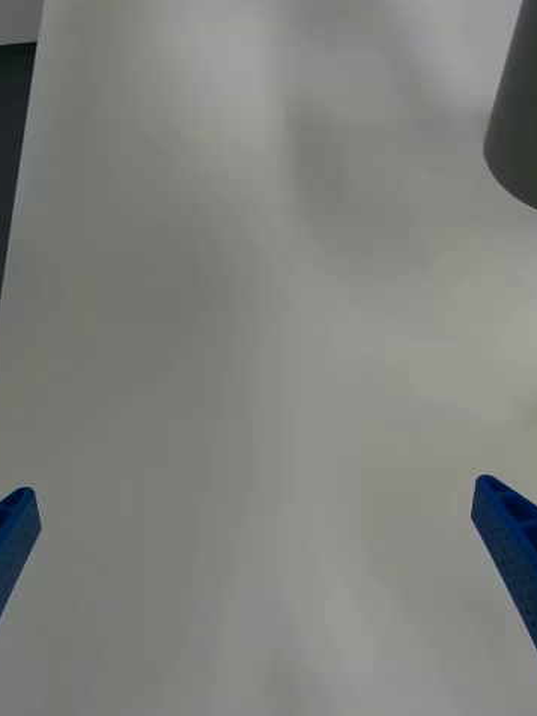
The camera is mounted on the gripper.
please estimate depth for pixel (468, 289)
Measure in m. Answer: Approximately 0.489 m.
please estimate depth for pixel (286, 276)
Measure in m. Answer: Approximately 0.483 m.
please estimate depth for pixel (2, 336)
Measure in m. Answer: Approximately 0.435 m.
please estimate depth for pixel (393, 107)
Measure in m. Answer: Approximately 0.587 m.
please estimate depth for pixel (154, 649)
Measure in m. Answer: Approximately 0.349 m.
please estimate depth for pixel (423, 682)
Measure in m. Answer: Approximately 0.357 m.
